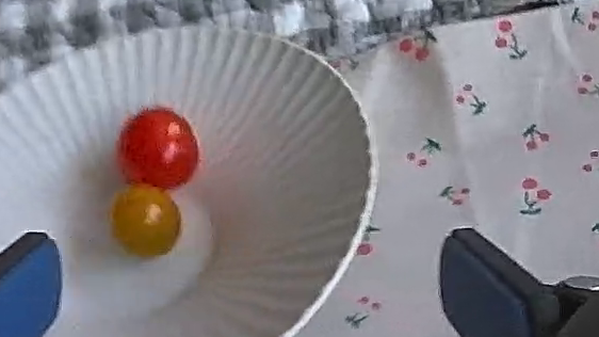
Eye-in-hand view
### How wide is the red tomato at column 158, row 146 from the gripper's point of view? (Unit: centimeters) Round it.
4 cm.

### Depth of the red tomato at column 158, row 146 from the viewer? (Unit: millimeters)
335 mm.

